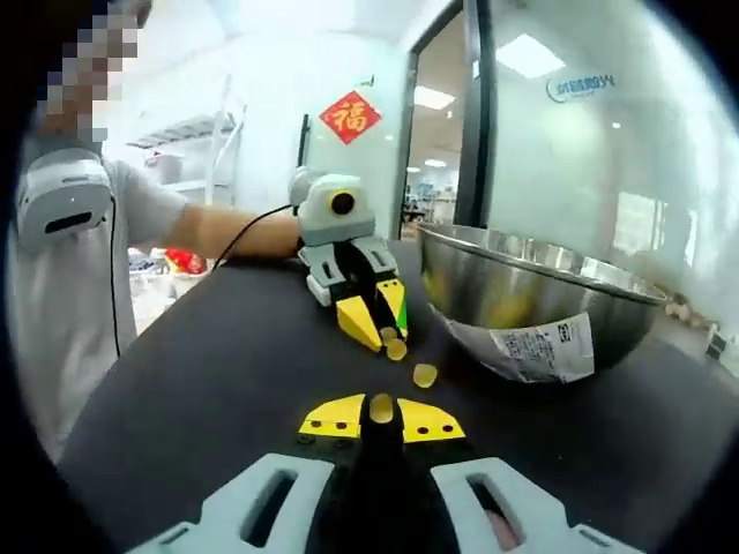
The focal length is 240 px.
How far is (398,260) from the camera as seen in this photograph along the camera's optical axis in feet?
1.51

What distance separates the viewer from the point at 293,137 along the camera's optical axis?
1520mm

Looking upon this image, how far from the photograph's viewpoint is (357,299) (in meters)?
0.20

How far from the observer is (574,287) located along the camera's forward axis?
0.227ft

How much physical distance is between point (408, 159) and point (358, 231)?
1627 millimetres

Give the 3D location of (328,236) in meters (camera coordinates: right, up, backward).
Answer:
(-0.053, 0.049, -0.249)

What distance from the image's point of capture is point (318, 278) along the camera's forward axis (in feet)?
0.70

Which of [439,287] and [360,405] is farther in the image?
[439,287]

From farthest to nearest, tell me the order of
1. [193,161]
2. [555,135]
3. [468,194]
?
[193,161]
[468,194]
[555,135]

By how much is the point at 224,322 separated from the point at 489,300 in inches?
7.87

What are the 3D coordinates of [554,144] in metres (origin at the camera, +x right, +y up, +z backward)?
(0.481, 0.378, -0.458)

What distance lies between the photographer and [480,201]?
0.82 m

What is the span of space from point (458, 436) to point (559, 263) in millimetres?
192

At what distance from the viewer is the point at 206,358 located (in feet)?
0.43

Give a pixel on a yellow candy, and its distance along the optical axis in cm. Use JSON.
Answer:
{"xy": [381, 407], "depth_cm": 10.6}

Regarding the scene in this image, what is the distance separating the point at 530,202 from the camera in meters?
0.60

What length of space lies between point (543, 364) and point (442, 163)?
1.98 meters

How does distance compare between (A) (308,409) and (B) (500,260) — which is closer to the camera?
(B) (500,260)
